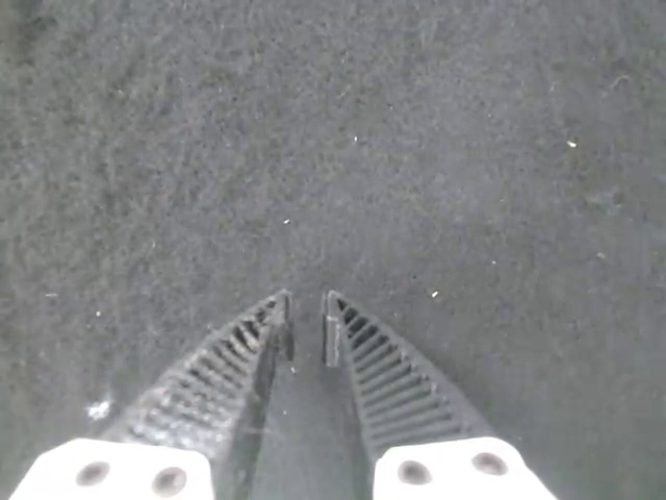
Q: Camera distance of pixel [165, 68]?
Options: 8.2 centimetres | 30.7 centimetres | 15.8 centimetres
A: 15.8 centimetres
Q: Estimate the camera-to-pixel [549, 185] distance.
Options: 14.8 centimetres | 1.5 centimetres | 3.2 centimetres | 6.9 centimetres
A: 14.8 centimetres
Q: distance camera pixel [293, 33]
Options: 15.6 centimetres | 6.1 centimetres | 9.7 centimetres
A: 15.6 centimetres
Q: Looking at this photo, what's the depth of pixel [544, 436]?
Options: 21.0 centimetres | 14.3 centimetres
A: 14.3 centimetres
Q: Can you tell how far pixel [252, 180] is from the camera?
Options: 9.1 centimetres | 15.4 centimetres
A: 15.4 centimetres
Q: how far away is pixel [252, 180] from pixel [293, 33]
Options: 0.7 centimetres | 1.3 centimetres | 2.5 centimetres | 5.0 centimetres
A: 5.0 centimetres
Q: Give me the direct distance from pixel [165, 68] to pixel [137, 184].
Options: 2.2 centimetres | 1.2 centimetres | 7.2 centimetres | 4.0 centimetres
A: 4.0 centimetres
